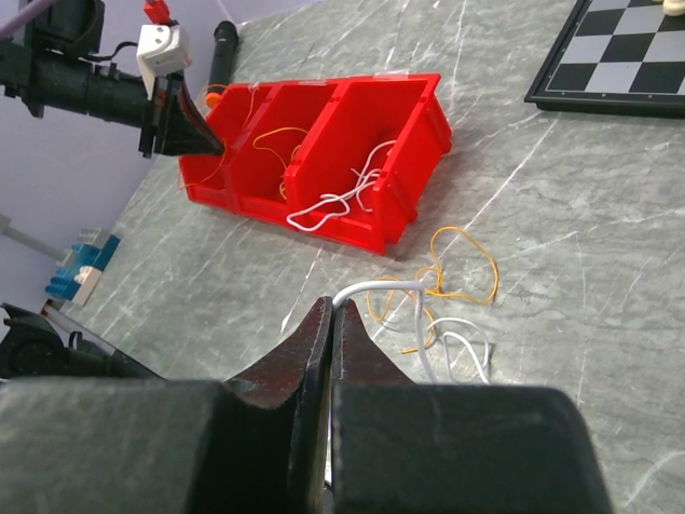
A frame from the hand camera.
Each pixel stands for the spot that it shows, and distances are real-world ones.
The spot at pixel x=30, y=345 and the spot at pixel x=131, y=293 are 7 inches apart.
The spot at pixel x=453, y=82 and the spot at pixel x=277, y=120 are 9 inches apart.
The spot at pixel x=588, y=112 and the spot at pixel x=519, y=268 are 7 inches apart.
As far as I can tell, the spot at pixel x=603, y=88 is 15 inches from the camera.
